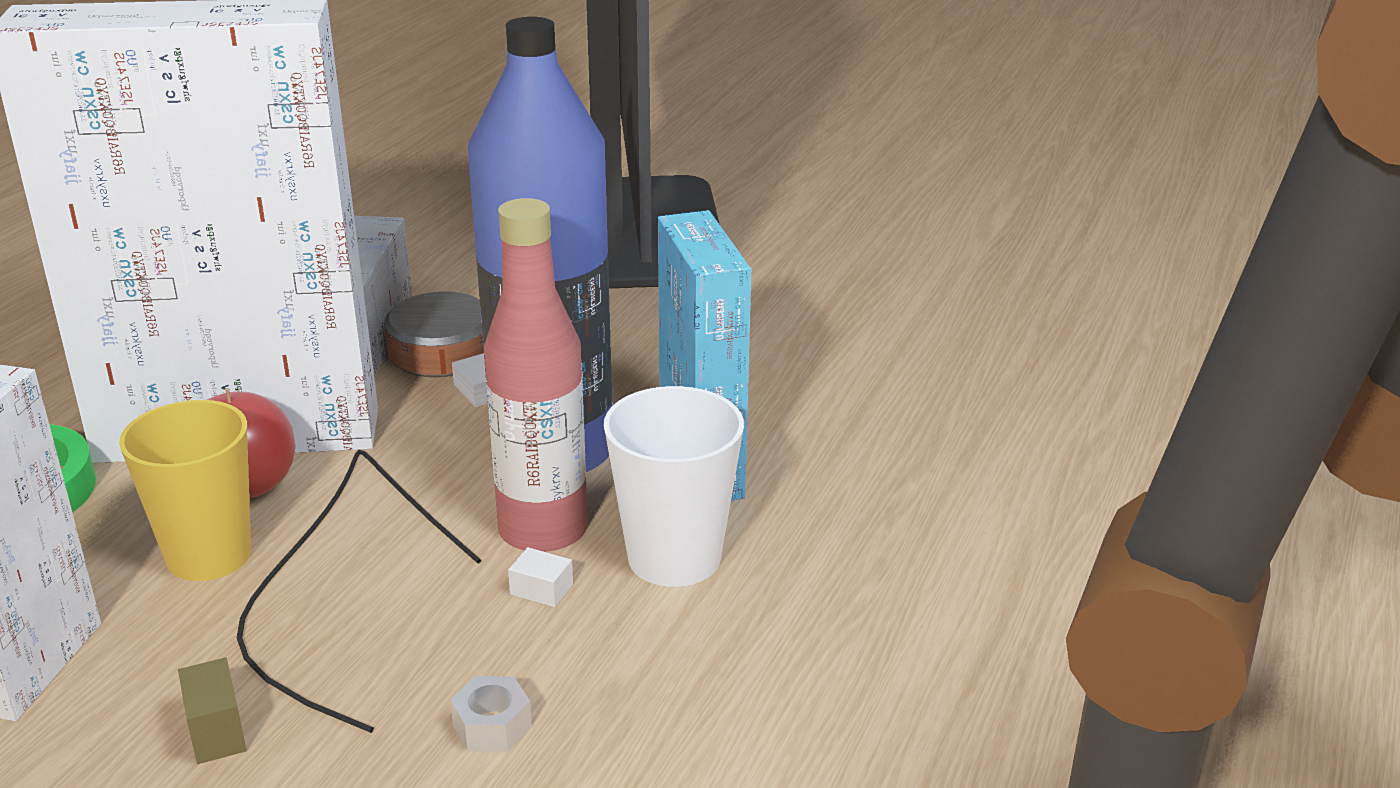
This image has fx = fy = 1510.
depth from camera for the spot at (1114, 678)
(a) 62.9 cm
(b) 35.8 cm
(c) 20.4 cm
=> a
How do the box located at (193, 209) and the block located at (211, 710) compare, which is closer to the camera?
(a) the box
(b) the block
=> b
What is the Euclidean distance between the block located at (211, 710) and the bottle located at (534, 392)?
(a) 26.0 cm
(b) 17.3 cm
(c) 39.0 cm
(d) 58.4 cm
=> a
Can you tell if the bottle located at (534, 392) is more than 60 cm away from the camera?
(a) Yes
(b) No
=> a
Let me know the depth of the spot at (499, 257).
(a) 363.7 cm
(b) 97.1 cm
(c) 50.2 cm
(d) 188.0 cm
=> b
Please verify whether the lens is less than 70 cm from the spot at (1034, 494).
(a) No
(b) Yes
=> a
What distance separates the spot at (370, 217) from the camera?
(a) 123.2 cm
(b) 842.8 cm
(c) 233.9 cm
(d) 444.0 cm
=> a
